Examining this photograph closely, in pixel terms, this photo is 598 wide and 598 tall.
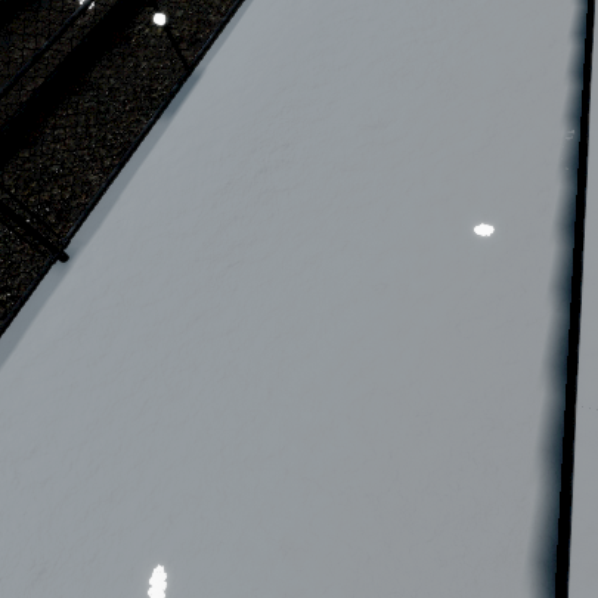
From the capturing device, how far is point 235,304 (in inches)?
135

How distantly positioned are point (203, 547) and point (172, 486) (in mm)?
405

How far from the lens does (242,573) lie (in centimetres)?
258

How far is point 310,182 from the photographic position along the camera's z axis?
372cm

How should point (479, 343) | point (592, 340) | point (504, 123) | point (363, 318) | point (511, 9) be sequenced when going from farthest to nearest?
point (511, 9) → point (504, 123) → point (363, 318) → point (479, 343) → point (592, 340)

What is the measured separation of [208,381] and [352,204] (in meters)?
1.66

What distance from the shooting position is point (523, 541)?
91.6 inches

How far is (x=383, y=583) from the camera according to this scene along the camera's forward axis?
94.4 inches

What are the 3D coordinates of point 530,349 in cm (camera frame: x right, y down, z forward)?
(133, 28, 273)

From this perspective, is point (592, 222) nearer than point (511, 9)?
Yes

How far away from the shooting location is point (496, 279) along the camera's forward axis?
2.98 metres

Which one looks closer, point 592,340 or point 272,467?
point 592,340

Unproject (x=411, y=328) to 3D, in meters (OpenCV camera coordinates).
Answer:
(0.70, 0.18, 2.98)

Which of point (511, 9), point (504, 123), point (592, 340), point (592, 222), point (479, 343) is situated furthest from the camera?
point (511, 9)

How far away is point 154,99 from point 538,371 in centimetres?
365

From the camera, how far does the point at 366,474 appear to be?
264 centimetres

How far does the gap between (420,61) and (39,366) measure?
156 inches

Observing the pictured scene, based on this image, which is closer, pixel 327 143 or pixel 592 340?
pixel 592 340

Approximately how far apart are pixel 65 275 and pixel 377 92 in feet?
9.65

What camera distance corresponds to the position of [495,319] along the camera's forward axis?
9.36ft

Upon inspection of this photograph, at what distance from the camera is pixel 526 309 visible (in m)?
2.84

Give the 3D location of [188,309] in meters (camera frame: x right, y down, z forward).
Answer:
(-0.81, 0.07, 3.47)

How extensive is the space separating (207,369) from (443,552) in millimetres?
1736
